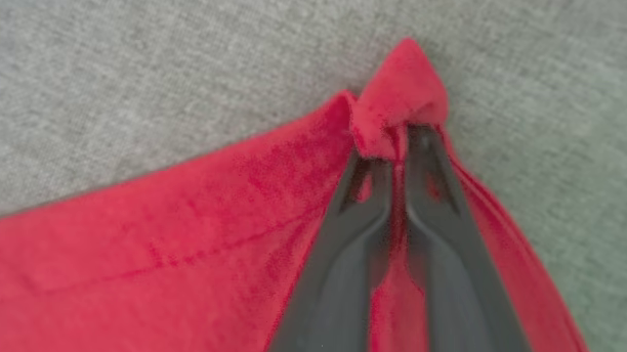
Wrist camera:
| depth at the spot at (509, 100) | 3.4 inches |
| depth at the garment located at (45, 317) | 4.5 inches |
| depth at the spot at (437, 128) | 3.5 inches |
| depth at the spot at (551, 190) | 3.6 inches |
| depth at the spot at (24, 215) | 4.3 inches |
| depth at the spot at (583, 315) | 3.9 inches |
| measured depth of the spot at (540, 238) | 3.7 inches |
